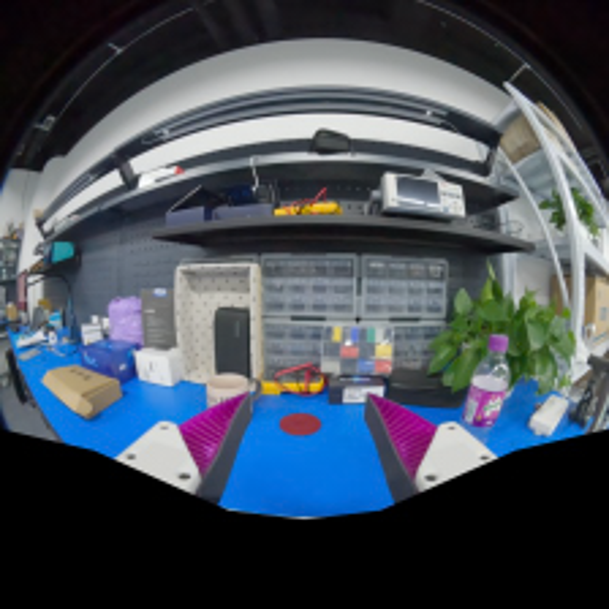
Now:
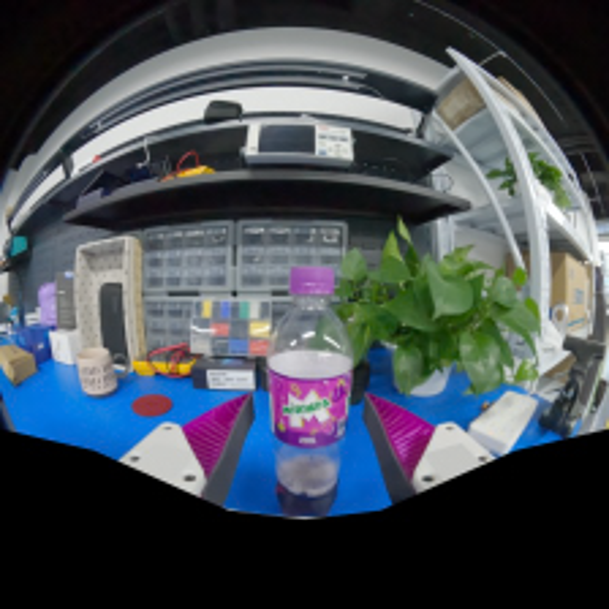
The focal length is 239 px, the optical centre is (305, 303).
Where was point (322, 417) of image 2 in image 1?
[497, 409]
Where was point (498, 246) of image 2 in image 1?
[546, 268]
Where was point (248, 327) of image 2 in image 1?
[375, 349]
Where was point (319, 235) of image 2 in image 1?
[427, 270]
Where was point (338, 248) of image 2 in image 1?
[440, 282]
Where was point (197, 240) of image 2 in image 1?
[322, 270]
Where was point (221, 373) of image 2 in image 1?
[357, 390]
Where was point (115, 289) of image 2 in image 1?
[238, 314]
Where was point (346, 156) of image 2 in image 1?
[461, 213]
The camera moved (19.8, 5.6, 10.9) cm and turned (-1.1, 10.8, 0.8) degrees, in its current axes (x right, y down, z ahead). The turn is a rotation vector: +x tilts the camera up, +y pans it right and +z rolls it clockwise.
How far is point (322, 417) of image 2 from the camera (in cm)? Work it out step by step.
Match in image 1: (497, 409)
Lens distortion: too large to triangulate
Depth ≈ 14.1 cm
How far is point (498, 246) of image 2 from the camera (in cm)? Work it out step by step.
Match in image 1: (546, 268)
Lens distortion: too large to triangulate
Depth ≈ 80.4 cm
